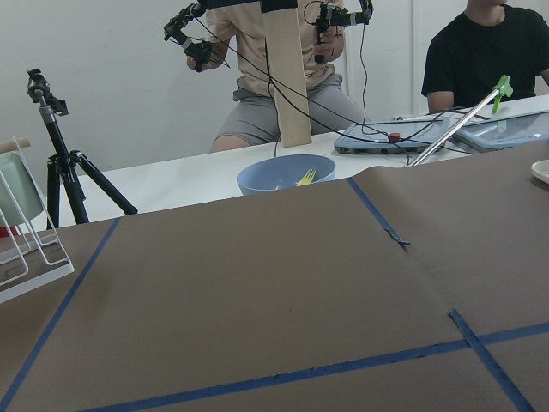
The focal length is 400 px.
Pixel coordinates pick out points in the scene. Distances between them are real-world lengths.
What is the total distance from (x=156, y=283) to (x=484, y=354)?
34.8 centimetres

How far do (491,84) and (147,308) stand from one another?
5.168ft

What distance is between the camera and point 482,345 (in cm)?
32.2

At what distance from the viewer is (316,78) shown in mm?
1600

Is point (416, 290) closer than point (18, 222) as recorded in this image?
Yes

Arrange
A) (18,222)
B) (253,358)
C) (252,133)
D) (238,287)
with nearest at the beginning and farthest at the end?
(253,358)
(238,287)
(18,222)
(252,133)

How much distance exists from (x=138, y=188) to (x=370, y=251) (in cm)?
81.9

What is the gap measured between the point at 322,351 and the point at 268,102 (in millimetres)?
1331

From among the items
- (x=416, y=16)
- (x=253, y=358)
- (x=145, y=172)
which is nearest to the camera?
(x=253, y=358)

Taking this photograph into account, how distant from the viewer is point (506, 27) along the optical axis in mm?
1499

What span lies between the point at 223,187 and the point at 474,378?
802mm

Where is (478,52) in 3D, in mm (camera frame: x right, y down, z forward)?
(771, -590, 1510)

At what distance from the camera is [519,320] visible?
0.34m

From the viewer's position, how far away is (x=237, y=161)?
3.952ft

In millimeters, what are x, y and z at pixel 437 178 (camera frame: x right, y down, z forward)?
(255, -48, 629)

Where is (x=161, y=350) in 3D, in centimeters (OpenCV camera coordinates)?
(-10.6, 13.3, 37.3)

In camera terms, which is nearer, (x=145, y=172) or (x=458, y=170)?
(x=458, y=170)

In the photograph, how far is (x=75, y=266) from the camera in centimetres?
54.5

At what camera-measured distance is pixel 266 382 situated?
12.68 inches

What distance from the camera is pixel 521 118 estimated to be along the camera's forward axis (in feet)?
3.58

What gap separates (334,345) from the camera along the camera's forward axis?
34.6 centimetres

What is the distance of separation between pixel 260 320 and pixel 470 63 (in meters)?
1.51

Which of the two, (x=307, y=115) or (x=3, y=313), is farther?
(x=307, y=115)
